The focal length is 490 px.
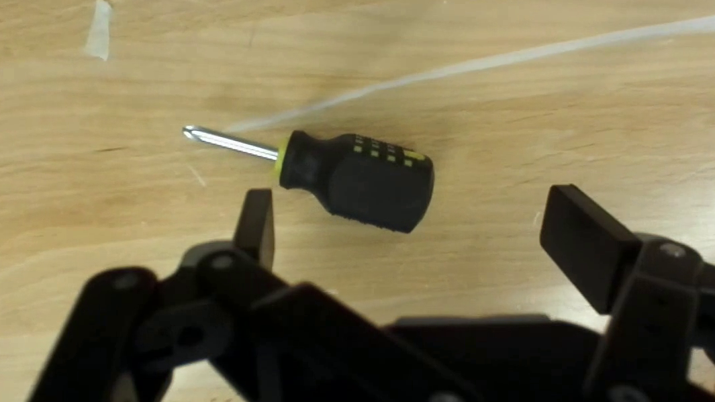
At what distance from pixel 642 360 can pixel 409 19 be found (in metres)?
0.145

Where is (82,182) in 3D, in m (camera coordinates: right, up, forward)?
(-0.120, 0.008, 0.210)

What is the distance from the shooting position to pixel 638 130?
202 mm

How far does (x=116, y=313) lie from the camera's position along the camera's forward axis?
0.095 m

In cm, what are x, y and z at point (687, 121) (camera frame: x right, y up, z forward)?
(13.2, 3.2, 20.1)

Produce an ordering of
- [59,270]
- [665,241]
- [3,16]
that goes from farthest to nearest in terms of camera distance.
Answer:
[59,270] > [3,16] > [665,241]

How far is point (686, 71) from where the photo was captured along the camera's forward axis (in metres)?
0.193

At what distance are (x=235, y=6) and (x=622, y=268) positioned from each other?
0.515 ft

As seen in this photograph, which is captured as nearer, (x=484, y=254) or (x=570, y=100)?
(x=570, y=100)

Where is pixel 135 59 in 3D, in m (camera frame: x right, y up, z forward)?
(-0.089, 0.057, 0.191)

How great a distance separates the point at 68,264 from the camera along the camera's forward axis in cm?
22.4

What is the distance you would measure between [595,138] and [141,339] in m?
0.184

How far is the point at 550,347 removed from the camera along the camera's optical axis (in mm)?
90

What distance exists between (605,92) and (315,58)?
0.116 metres

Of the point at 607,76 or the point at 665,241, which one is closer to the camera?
the point at 665,241

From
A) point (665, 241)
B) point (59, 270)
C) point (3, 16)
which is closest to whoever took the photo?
point (665, 241)

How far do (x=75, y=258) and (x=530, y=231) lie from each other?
20.6 centimetres

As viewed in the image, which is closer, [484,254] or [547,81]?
[547,81]

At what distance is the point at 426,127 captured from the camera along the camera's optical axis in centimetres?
20.2

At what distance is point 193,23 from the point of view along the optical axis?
18.7 centimetres

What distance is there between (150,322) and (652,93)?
19.8 cm

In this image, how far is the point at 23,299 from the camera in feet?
0.758

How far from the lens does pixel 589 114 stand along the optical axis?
0.200 metres
